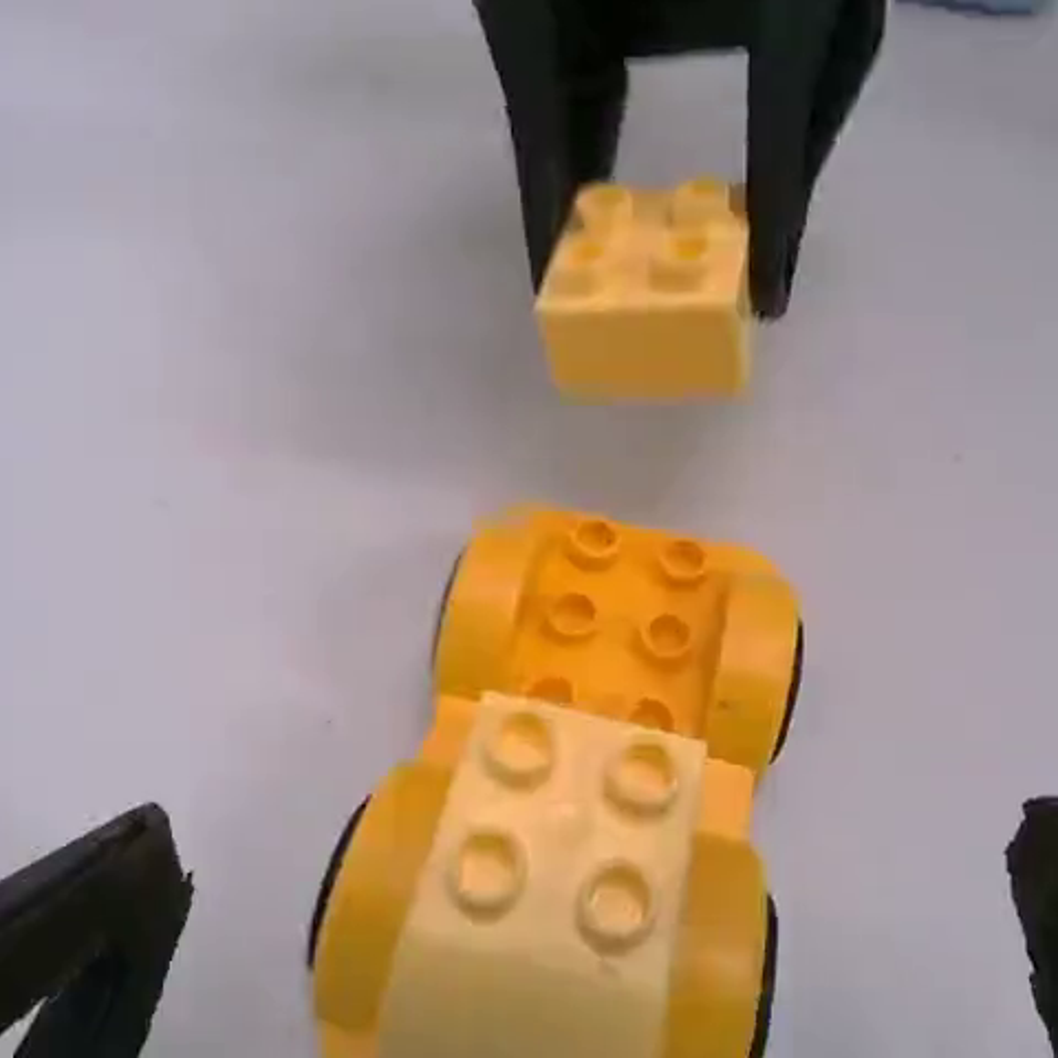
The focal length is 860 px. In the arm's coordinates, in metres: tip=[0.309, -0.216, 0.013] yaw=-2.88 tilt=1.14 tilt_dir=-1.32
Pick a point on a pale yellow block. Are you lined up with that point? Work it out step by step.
Pale yellow block: at (536, 948)
Where the gripper would land, going straight down: (599, 883)
Gap right in the image ≈ -0.008 m
Gap up in the image ≈ -0.007 m
Image right, in the arm's axes = (cos(yaw), sin(yaw)) = (cos(-2.88), sin(-2.88)) = (-0.966, -0.259)
Image up, in the arm's axes = (-sin(yaw), cos(yaw)) = (0.259, -0.966)
Move = gap right * image right + gap up * image up = -0.008 * (-0.966, -0.259) + (-0.007) * (0.259, -0.966) = (0.006, 0.009) m
Target = tip + move = (0.309, -0.216) + (0.006, 0.009) = (0.315, -0.207) m
Length of the move = sqrt(0.006^2 + 0.009^2) = 0.011 m
Lined up (within 0.02 m)? 0.011 < 0.02, so yes
